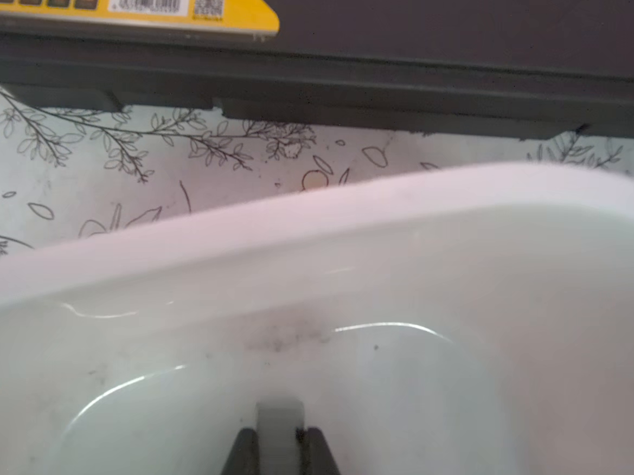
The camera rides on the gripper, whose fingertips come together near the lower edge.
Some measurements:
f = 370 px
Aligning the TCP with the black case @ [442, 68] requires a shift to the right.
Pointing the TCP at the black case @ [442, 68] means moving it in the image up.
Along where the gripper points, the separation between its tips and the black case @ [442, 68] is 4.6 centimeters.
